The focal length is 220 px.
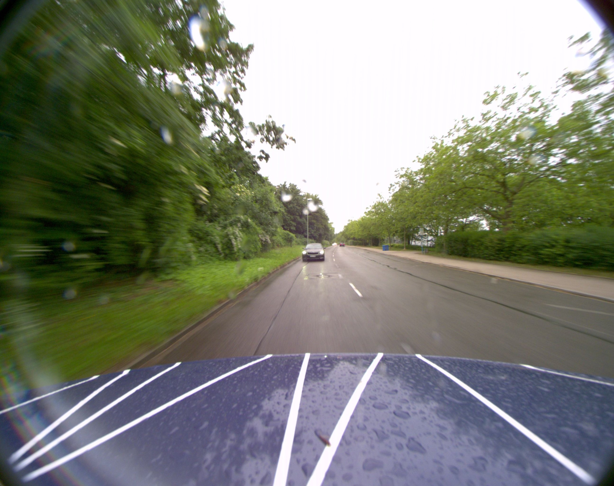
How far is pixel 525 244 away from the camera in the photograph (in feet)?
44.4

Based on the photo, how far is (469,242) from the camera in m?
20.3

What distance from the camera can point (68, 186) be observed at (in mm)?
3092

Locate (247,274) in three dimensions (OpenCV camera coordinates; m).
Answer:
(-2.62, 1.26, 9.25)

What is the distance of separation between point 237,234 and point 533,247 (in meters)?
17.7

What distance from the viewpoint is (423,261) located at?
19.8 meters

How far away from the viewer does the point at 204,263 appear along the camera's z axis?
1000cm

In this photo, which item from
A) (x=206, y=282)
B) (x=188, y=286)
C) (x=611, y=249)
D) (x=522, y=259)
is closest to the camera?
(x=188, y=286)

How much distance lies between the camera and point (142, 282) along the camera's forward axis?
19.1ft

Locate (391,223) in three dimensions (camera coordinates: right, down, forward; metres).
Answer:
(17.95, -4.60, 46.38)

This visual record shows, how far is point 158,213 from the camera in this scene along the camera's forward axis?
5.07 metres

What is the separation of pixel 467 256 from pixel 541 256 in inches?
318

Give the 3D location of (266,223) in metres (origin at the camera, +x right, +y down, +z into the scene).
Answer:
(-3.22, -1.66, 16.73)

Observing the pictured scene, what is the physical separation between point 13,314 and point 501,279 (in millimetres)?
15342

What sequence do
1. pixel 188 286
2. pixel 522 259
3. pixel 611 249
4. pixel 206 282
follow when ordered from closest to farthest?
pixel 188 286, pixel 206 282, pixel 611 249, pixel 522 259

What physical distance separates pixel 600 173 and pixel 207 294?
18760 millimetres

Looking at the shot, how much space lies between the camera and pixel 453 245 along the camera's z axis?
2236cm

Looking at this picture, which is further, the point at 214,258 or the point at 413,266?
the point at 413,266

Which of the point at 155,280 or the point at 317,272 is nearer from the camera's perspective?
the point at 155,280

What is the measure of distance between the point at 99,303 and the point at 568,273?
60.9 feet

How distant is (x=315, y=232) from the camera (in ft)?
192

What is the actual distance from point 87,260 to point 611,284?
18.4 m

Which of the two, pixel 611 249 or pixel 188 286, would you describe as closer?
pixel 188 286
